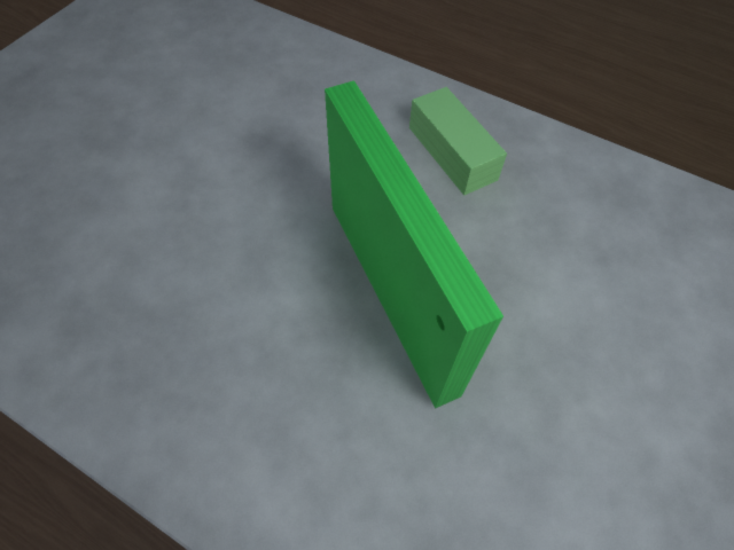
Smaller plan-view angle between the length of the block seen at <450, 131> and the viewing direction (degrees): 30 degrees
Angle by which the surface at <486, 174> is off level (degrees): 90 degrees
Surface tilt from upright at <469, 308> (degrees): 90 degrees
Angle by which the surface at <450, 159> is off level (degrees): 90 degrees
